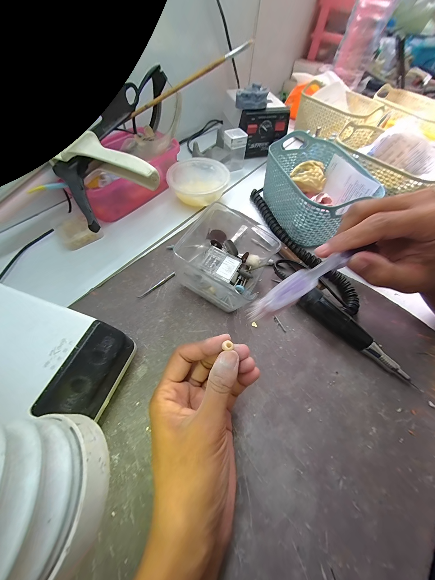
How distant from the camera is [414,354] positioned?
244 millimetres

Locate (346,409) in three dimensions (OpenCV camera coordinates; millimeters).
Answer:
(130, 121, 209)

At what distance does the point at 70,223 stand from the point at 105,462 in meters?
0.323

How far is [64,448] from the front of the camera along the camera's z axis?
0.085 meters

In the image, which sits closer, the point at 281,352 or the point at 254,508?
the point at 254,508

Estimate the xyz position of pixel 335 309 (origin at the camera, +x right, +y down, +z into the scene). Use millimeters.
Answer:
(137, 22, 240)

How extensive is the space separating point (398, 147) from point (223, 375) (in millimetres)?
489

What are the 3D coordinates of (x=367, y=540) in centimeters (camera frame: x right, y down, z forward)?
(11.7, 19.5, 16.2)

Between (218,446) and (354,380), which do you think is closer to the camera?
(218,446)

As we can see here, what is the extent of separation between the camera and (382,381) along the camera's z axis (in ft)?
0.737

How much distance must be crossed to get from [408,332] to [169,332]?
0.293 metres

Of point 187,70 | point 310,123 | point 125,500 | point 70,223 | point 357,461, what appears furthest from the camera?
point 187,70

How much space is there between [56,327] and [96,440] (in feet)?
0.374

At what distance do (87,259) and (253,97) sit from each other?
0.400 meters

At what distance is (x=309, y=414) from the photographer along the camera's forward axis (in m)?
0.206

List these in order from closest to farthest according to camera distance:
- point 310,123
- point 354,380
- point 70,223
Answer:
1. point 354,380
2. point 70,223
3. point 310,123

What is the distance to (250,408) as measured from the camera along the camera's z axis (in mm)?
205

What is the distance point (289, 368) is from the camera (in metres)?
0.228

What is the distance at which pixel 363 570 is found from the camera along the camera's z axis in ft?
0.503

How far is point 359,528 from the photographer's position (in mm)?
165

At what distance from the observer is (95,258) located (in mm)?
309

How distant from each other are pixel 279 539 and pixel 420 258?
24.3 cm
